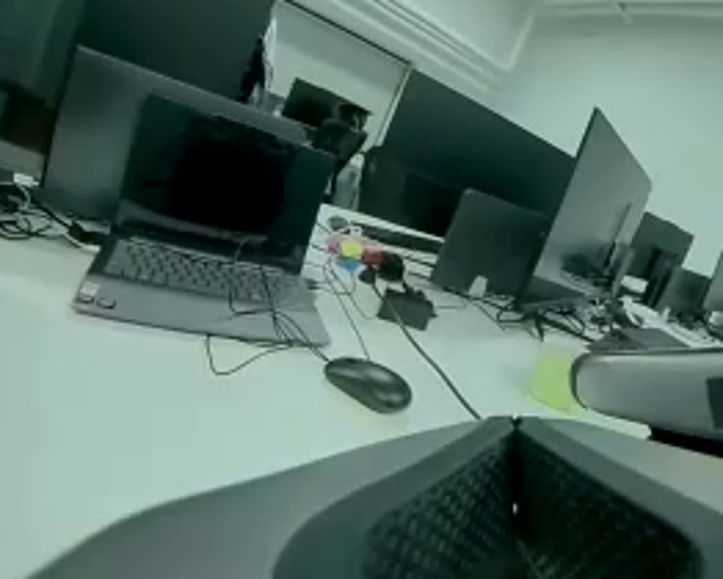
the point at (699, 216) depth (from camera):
1947 mm
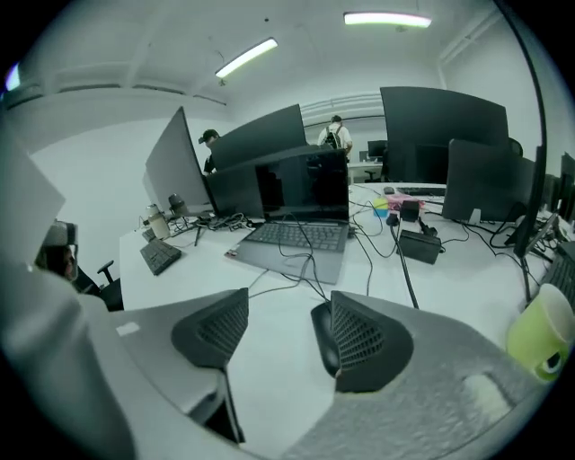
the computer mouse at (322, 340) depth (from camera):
137 mm
